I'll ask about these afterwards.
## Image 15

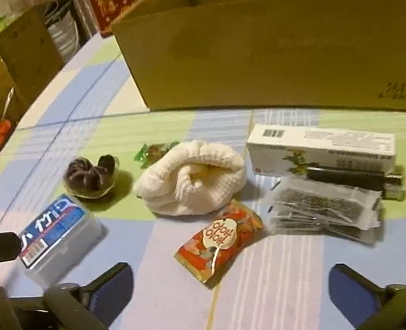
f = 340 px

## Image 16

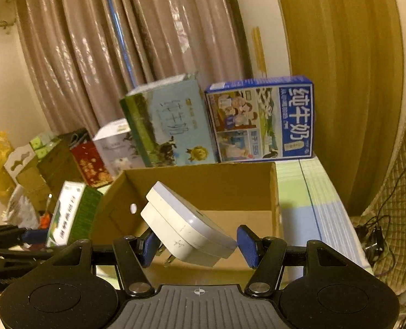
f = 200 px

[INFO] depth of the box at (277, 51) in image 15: 12.7 inches
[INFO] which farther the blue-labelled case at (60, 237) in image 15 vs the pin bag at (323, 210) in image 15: the blue-labelled case
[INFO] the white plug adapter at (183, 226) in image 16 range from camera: 4.3 inches
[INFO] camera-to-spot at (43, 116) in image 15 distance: 21.0 inches
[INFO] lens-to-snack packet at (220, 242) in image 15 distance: 9.8 inches
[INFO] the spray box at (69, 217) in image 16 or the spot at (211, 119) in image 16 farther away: the spot at (211, 119) in image 16
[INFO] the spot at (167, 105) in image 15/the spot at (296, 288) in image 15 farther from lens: the spot at (167, 105) in image 15
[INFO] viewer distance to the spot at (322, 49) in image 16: 17.9 inches
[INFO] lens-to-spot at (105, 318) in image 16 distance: 1.5 inches
